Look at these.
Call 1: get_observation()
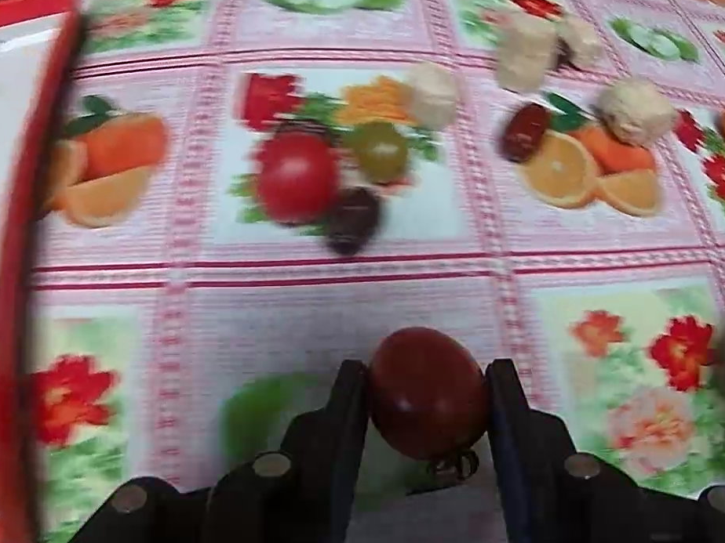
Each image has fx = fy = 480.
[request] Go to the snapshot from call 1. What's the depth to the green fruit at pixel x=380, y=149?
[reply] 18.1 cm or so.
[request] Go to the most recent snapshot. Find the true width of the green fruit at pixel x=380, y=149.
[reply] Somewhere near 2.2 cm.
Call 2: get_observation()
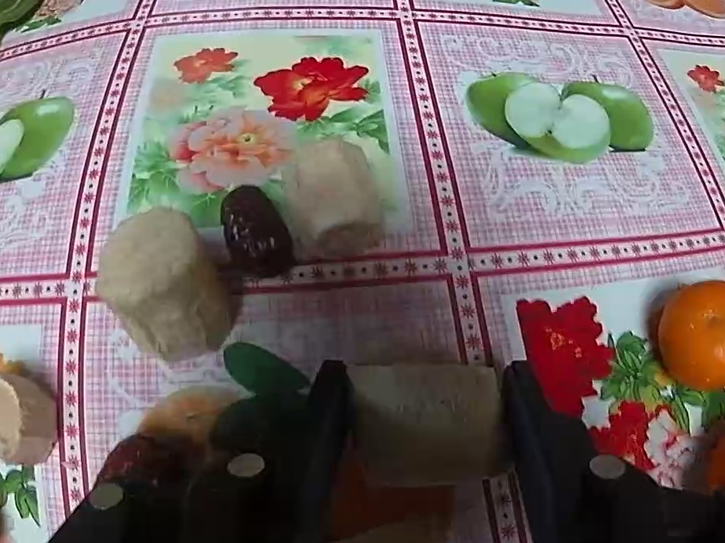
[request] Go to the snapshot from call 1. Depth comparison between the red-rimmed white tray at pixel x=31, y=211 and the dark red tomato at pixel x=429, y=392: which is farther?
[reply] The red-rimmed white tray lies farther out.
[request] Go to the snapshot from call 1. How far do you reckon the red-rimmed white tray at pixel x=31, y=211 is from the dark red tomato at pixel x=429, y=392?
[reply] About 17.8 cm.
